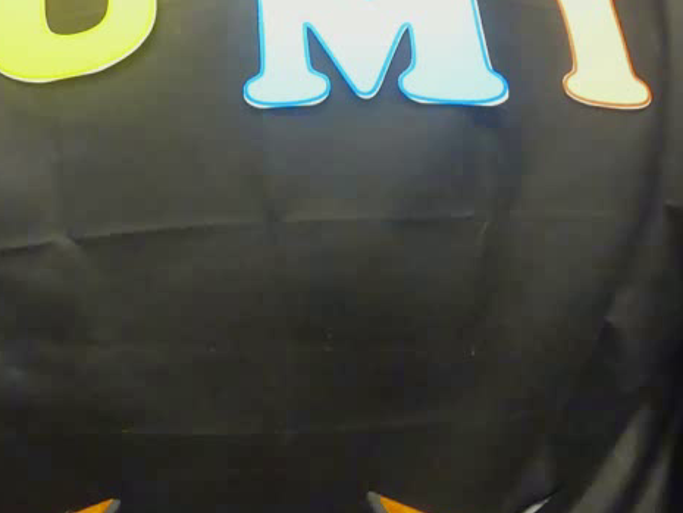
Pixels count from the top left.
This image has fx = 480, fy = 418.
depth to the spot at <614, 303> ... 73.0 cm.
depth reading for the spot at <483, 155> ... 63.2 cm.
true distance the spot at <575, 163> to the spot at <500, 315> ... 28.8 cm.
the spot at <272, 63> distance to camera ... 58.2 cm.
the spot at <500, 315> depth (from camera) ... 71.2 cm.
